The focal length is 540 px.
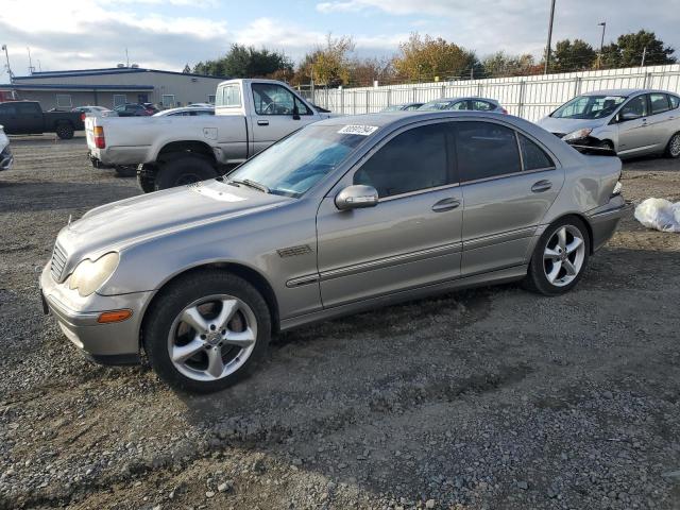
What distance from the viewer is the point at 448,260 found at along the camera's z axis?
4.04 metres

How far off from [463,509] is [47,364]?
112 inches

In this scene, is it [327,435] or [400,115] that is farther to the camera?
[400,115]

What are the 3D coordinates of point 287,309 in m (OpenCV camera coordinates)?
(-0.34, 0.35, 3.47)

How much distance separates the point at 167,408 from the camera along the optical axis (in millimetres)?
3121

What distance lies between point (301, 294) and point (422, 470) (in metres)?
1.35

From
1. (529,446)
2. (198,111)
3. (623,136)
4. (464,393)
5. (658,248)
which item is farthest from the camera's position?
(198,111)

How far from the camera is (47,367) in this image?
142 inches

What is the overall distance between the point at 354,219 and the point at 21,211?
25.0ft

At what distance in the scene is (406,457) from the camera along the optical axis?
2686mm

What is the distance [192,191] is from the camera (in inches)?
165

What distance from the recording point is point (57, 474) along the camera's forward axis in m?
2.60

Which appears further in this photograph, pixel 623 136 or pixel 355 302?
pixel 623 136

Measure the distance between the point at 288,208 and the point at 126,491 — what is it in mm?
1801

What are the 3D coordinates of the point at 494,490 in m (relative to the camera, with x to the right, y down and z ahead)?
(0.70, 1.07, 2.45)

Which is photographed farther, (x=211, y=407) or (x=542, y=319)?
(x=542, y=319)

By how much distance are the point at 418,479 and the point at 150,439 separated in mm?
1414

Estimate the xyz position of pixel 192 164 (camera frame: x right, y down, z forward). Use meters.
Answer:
(-2.28, -1.41, 8.34)

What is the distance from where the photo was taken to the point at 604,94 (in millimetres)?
12492

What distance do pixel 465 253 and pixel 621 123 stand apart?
9673mm

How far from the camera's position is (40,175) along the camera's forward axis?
44.7 feet

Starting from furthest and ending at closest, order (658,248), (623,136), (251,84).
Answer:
1. (623,136)
2. (251,84)
3. (658,248)

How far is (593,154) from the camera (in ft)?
16.7
